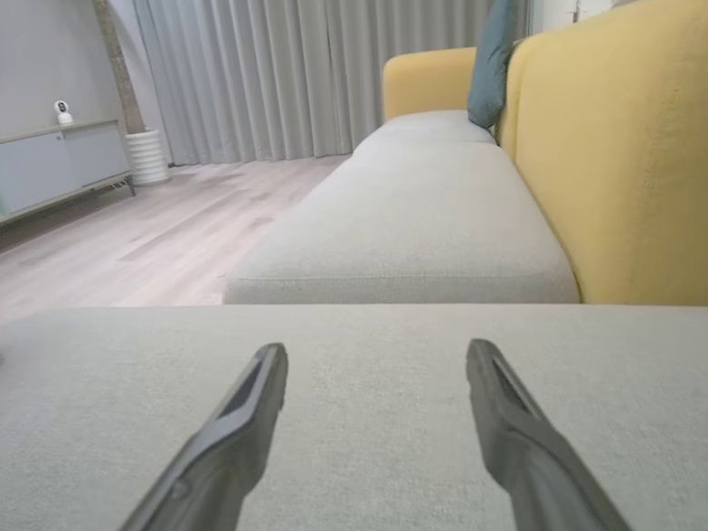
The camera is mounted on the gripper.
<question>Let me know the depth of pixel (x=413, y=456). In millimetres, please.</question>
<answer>270 mm</answer>
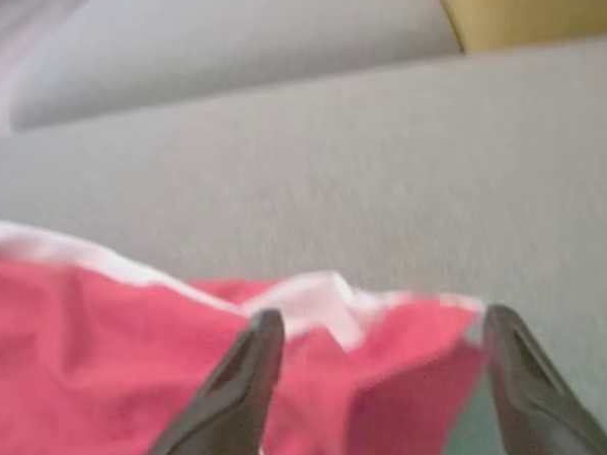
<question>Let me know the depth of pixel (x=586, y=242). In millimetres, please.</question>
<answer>216 mm</answer>
